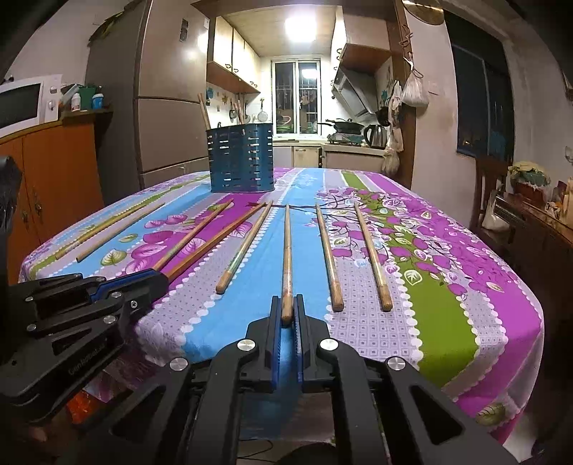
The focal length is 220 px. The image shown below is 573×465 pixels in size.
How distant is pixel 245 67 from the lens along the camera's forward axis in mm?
2083

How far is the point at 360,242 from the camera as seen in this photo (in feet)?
0.73

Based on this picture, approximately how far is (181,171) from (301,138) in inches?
105.09

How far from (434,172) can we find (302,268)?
149.3 centimetres

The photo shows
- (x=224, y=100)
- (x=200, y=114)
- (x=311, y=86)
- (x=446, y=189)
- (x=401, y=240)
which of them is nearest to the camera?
(x=401, y=240)

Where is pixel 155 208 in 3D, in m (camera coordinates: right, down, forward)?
(-0.254, -0.069, 0.373)

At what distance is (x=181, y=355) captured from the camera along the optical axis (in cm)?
11.0

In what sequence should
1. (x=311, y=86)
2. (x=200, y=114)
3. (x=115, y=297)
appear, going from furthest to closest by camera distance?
(x=311, y=86) → (x=200, y=114) → (x=115, y=297)

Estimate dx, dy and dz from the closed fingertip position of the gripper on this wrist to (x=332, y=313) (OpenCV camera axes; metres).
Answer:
(0.029, 0.008, 0.003)

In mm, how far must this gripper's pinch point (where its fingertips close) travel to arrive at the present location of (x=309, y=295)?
26

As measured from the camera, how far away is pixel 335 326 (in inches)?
4.81

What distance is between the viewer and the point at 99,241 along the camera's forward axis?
0.801 feet

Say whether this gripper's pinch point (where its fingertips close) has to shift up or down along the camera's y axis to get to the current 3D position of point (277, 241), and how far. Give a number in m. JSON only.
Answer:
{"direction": "up", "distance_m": 0.038}

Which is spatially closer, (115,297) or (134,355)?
(115,297)

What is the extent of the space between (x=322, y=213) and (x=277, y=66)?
148.40 inches

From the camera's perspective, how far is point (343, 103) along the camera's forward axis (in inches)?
106.35

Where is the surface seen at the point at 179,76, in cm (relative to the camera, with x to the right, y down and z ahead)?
(-55.3, -87.8, 80.2)

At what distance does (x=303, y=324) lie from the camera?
0.320 ft

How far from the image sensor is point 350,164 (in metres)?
1.52

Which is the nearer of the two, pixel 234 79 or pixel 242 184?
pixel 242 184

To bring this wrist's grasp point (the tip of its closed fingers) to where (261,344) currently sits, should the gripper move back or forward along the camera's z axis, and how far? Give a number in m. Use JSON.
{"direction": "back", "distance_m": 0.045}

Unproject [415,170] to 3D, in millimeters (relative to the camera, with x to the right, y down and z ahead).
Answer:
(846, -475, 1198)

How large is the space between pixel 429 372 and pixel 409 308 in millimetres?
49

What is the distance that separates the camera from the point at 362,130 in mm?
1973

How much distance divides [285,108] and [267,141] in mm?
3382

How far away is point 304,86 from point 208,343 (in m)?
3.85

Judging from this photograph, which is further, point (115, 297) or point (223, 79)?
point (223, 79)
